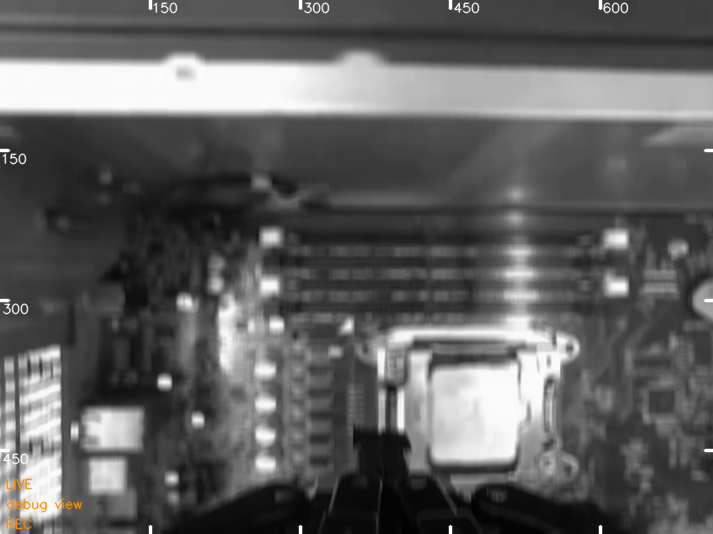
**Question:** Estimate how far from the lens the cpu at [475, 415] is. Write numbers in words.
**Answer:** Two hundred five millimetres.

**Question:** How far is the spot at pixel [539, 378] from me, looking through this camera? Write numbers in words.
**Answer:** Two hundred eight millimetres.

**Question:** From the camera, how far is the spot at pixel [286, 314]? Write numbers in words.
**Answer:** Two hundred millimetres.

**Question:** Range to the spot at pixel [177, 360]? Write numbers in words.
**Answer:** Two hundred eight millimetres.

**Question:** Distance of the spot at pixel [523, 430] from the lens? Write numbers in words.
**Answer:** Two hundred six millimetres.

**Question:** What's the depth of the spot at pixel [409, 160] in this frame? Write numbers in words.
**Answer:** One hundred forty millimetres.

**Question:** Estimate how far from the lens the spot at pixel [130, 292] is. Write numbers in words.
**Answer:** Two hundred seven millimetres.

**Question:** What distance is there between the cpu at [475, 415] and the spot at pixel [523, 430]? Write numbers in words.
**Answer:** Twenty-four millimetres.

